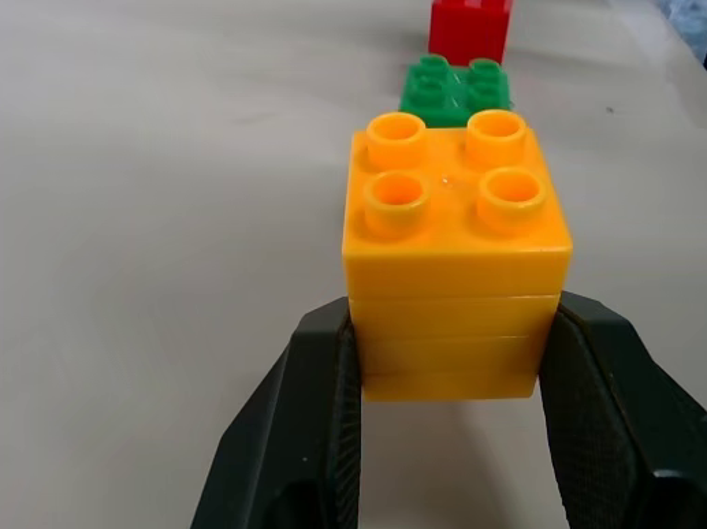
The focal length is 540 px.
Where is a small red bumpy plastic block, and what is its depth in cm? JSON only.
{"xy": [469, 11], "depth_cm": 21.8}
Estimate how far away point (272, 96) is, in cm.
22.8
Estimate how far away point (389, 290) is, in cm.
8.2
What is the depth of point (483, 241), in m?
0.079
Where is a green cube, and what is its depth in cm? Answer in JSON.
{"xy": [442, 93], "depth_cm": 16.4}
